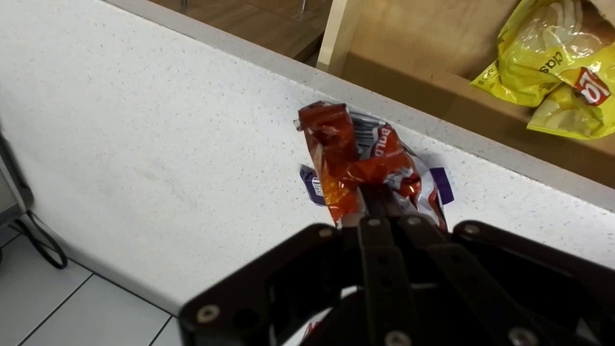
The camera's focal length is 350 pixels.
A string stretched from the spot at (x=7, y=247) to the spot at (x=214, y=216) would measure 59.8 cm.
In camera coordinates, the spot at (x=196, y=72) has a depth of 33.6 cm.
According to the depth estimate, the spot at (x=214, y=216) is 46.0 cm from the camera.
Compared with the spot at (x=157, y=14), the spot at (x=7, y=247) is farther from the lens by 40.9 cm.
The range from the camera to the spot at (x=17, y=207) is 63.4 cm.
